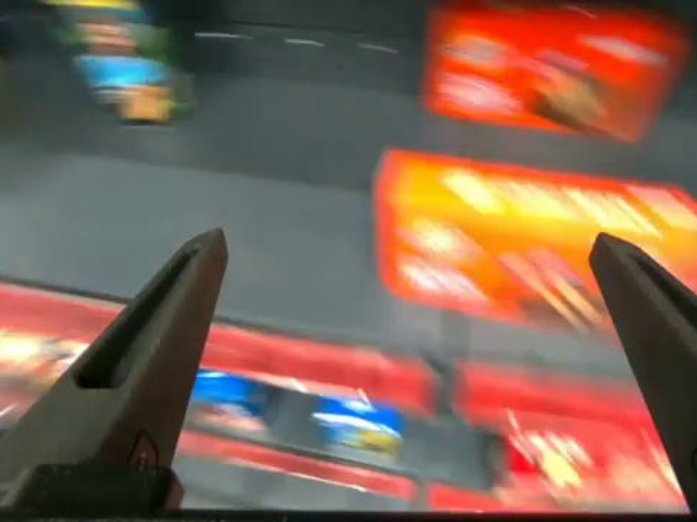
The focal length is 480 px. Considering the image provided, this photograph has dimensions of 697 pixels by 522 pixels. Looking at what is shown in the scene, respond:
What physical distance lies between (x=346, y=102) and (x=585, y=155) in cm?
24.6

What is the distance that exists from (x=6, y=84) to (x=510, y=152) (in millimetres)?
557

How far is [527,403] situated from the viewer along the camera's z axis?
1.119 ft

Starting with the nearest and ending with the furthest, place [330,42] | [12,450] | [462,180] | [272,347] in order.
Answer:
[12,450] < [462,180] < [272,347] < [330,42]

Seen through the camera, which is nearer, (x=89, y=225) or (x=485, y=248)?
(x=485, y=248)

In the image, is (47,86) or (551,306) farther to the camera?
(47,86)

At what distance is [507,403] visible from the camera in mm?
345

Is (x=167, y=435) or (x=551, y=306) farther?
(x=551, y=306)

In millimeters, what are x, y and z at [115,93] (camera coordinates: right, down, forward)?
(-217, -156, 449)

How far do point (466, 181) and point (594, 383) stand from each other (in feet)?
0.566

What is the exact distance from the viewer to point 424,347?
13.37 inches

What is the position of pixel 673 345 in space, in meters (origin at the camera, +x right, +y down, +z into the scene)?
(0.061, 0.016, 0.085)

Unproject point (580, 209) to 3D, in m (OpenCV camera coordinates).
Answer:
(0.138, -0.031, 0.271)

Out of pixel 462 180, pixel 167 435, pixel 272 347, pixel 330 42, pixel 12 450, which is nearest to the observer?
pixel 12 450

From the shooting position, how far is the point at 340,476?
0.677m

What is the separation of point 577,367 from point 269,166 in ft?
1.021

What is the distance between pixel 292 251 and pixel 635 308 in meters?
0.309

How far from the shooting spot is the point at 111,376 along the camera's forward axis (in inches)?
3.22

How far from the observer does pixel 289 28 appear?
47.9 centimetres

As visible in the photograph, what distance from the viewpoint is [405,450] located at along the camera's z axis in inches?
26.72

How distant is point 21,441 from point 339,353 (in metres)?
0.290

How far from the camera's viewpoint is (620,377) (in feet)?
1.030

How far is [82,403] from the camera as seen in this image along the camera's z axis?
73mm
